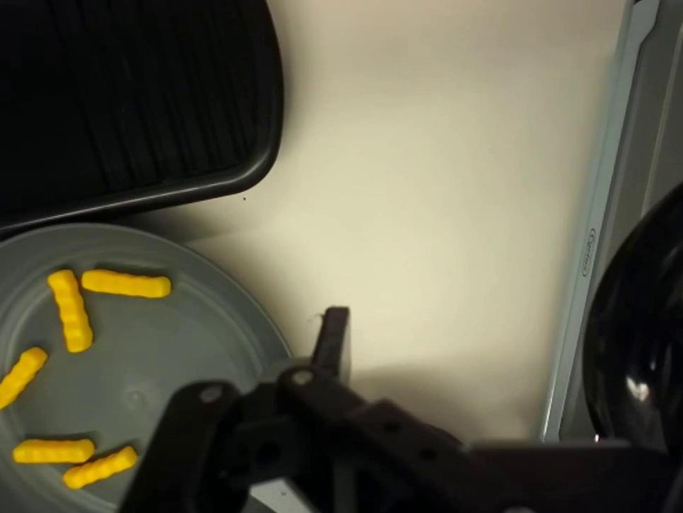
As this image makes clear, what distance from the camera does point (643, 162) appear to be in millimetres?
226

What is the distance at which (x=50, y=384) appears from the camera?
1.253 feet

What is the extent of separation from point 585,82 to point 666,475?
27.0cm

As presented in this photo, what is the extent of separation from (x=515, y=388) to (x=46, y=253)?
0.315 metres

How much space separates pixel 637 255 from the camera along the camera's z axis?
0.466 feet

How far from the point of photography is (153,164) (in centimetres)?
33.9

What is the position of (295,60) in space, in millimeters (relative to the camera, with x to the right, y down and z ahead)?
(-27, -117, 318)

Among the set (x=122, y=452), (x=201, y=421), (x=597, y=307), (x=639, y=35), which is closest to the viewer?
(x=201, y=421)

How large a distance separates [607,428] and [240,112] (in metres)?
0.265

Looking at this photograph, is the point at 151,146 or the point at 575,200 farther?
the point at 151,146

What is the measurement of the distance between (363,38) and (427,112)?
0.189 ft

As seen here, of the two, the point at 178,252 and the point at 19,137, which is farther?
the point at 19,137

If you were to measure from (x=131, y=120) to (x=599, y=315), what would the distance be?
29.5 cm

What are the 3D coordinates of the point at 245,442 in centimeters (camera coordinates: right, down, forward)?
(-2.0, 3.9, 11.2)

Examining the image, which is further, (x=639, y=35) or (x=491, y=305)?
(x=491, y=305)

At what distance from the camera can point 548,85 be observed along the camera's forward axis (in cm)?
30.0

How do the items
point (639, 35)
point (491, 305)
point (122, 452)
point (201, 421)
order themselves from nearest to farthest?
point (201, 421)
point (639, 35)
point (491, 305)
point (122, 452)

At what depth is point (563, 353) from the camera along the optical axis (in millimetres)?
292

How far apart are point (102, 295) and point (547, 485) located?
338mm

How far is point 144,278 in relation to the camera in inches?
13.67

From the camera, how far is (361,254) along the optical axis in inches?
13.31

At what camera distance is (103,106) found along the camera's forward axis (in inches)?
13.28

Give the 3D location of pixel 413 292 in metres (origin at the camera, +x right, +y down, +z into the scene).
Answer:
(0.048, 0.024, 0.339)
